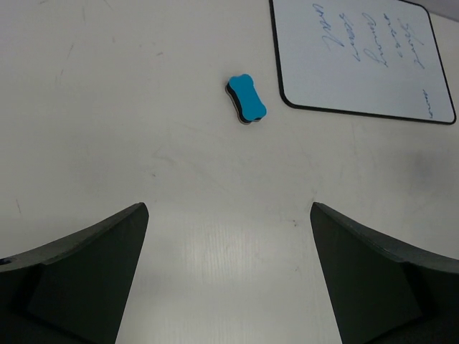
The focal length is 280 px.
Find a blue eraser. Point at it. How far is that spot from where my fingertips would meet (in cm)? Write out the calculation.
Where the fingertips would meet: at (227, 208), depth ≈ 14.9 cm
Blue eraser: at (251, 109), depth ≈ 41.7 cm
Forward = object depth - fingertip depth = 41.7 - 14.9 = 26.8 cm
Right of the fingertips ≈ 3.2 cm
Down from the fingertips ≈ -11.7 cm
Straight-line distance = √(forward² + right² + down²) = √(26.8² + 3.2² + (-11.7)²) = 29.4 cm
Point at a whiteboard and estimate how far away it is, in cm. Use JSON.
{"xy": [353, 56], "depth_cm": 53.3}
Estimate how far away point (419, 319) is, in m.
0.065
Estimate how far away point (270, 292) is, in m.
0.373
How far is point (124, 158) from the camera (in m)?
0.356
